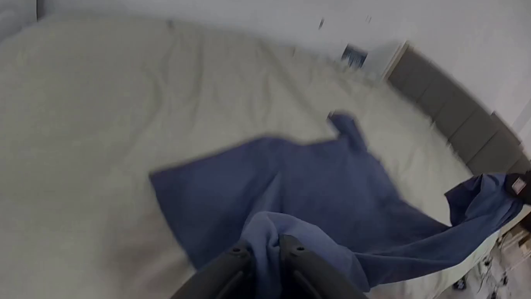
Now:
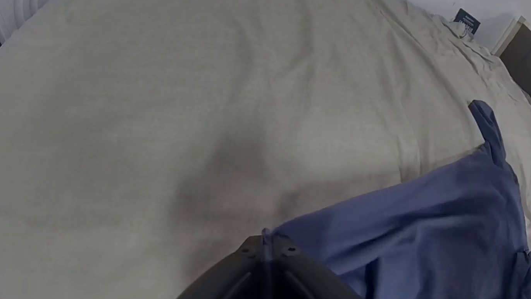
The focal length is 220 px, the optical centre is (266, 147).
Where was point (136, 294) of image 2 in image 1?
[91, 228]
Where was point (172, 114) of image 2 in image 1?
[112, 131]
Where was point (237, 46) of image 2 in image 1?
[151, 91]
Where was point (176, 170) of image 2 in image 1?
[115, 160]
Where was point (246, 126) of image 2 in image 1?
[155, 137]
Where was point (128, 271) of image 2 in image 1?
[87, 215]
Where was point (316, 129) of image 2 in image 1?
[196, 137]
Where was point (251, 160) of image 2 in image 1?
[157, 154]
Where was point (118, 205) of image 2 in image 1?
[81, 180]
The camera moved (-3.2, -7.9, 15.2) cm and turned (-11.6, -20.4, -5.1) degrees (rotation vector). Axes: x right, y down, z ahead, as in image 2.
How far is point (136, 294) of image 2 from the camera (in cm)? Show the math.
In image 1: (91, 228)
Lens distortion: too large to triangulate
Depth by eye ≈ 12.7 cm
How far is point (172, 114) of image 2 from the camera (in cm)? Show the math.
In image 1: (112, 131)
Lens distortion: too large to triangulate
Depth by eye ≈ 21.2 cm
